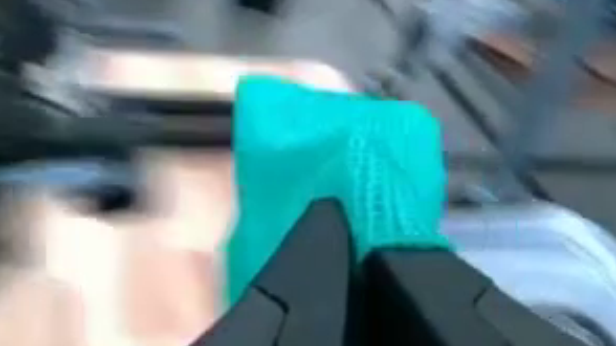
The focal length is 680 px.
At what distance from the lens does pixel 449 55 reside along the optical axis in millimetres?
1879

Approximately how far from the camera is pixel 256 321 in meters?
0.067

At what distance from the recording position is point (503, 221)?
439mm

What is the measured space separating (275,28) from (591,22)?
52.98 inches

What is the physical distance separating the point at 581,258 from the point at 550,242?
2.1 cm

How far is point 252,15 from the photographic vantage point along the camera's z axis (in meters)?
2.638

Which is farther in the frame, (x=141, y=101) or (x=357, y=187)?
(x=141, y=101)

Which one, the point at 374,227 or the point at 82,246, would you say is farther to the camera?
the point at 82,246

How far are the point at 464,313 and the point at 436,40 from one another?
1910 mm

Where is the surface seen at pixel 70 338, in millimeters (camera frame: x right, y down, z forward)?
(-167, 116, 474)

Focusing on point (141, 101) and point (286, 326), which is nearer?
point (286, 326)

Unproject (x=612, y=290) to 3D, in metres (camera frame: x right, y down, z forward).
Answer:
(0.181, 0.069, 0.415)

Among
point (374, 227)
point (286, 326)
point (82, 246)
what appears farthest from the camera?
point (82, 246)

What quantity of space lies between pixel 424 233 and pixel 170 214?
522mm

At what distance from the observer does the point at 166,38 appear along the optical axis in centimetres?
232.1

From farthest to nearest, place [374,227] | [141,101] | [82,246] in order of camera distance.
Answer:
[141,101] > [82,246] > [374,227]

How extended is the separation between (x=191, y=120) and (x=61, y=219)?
0.608 ft

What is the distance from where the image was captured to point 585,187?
2.225 m

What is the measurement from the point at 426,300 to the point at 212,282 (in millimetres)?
491

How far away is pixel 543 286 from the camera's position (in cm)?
40.7

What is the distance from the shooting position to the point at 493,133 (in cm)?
232.7

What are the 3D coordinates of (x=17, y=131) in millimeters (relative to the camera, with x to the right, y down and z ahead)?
(-103, -15, 234)

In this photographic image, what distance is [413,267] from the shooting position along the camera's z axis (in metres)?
0.080
